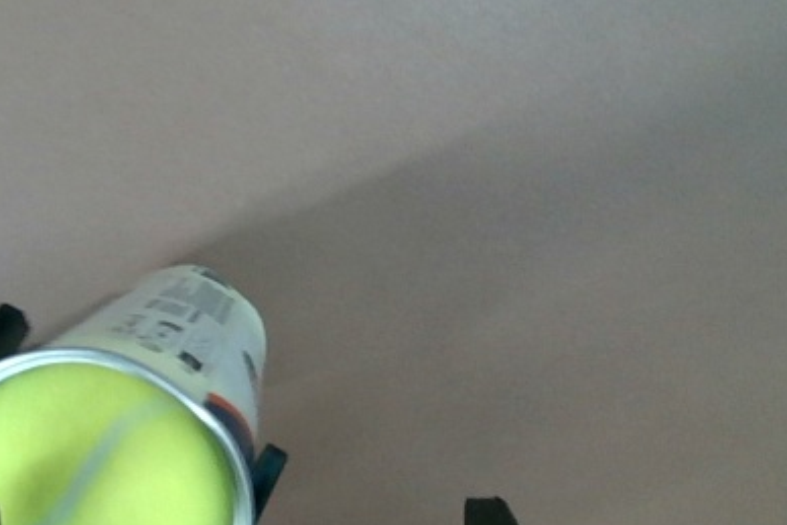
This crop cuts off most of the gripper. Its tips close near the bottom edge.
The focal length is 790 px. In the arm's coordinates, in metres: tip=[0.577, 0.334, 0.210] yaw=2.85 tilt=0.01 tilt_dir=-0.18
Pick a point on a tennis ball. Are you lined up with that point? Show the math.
Tennis ball: pixel (108, 479)
Where the gripper would land: (237, 492)
Error right in the image ~ -0.028 m
Error up in the image ~ 0.003 m
Image right, in the arm's axes = (cos(yaw), sin(yaw)) = (cos(2.85), sin(2.85)) = (-0.958, 0.287)
Image up, in the arm's axes = (-sin(yaw), cos(yaw)) = (-0.287, -0.958)
Move = error right * image right + error up * image up = -0.028 * (-0.958, 0.287) + 0.003 * (-0.287, -0.958) = (0.026, -0.011) m
New position = tip + move = (0.577, 0.334) + (0.026, -0.011) = (0.603, 0.323) m
Distance to move = sqrt(0.026**2 + (-0.011)**2) = 0.028 m
Lined up (within 0.02 m)? 0.028 >= 0.02, so no
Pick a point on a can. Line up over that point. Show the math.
Can: pixel (153, 325)
Where the gripper would land: (237, 492)
Error right in the image ~ -0.023 m
Error up in the image ~ 0.029 m
Image right, in the arm's axes = (cos(yaw), sin(yaw)) = (cos(2.85), sin(2.85)) = (-0.958, 0.287)
Image up, in the arm's axes = (-sin(yaw), cos(yaw)) = (-0.287, -0.958)
Move = error right * image right + error up * image up = -0.023 * (-0.958, 0.287) + 0.029 * (-0.287, -0.958) = (0.014, -0.034) m
New position = tip + move = (0.577, 0.334) + (0.014, -0.034) = (0.591, 0.300) m
Distance to move = sqrt(0.014**2 + (-0.034)**2) = 0.037 m
Lined up to begin with (within 0.02 m)? 0.037 >= 0.02, so no
